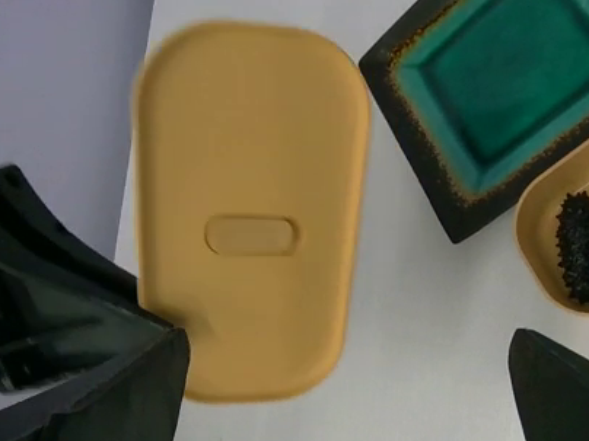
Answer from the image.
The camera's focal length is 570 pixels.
For this image, determine the depth of the point at x=465, y=437. Measure in centimetres. Answer: About 40.3 centimeters
What distance is the point at x=102, y=264 from the camera at, in centimetres? Answer: About 29.3 centimeters
If I'm looking through this camera, how far away is the point at x=2, y=10, in centimetres? Answer: About 78.9 centimeters
What depth does the camera see the point at x=126, y=259 at, in centimetres? Answer: About 81.6 centimeters
What's the range from the camera to the point at x=114, y=21, in centimetres? Answer: About 89.6 centimeters
Find the distance between the point at x=457, y=240 and the camera. Measure in centimetres. Answer: About 42.0 centimeters
What is the distance between the camera and the point at x=26, y=227, in centimetres? Answer: About 28.8 centimeters
need distance the point at x=457, y=240 to the point at x=26, y=227
Measure in centimetres. Answer: About 28.3 centimeters
